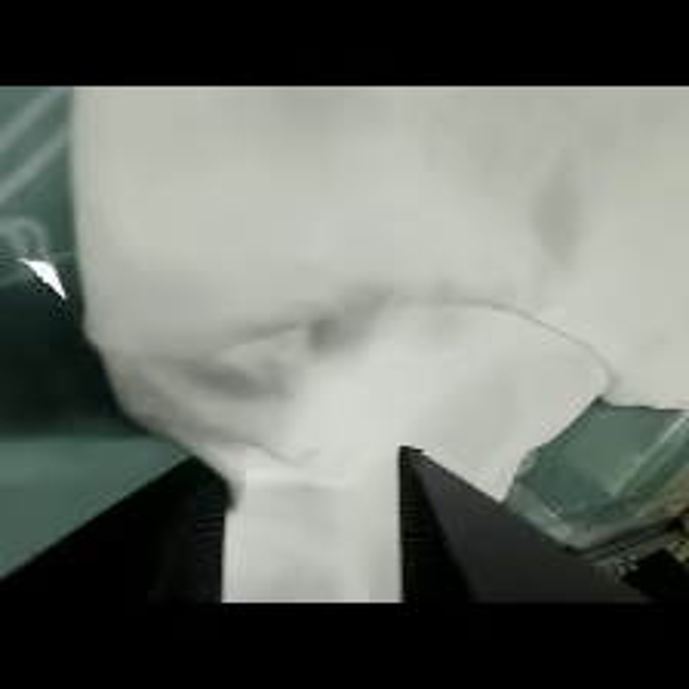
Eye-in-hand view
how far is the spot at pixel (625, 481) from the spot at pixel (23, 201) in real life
~41.5cm
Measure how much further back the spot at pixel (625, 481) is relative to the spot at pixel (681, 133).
Roughly 23.8cm.
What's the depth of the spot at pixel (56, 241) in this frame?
12.0cm or so.
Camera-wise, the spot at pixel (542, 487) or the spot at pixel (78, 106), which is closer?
The spot at pixel (78, 106), by the look of it.
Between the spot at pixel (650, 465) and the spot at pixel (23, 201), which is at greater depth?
That would be the spot at pixel (650, 465).
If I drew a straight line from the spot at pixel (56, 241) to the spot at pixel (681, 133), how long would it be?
roughly 17.2cm
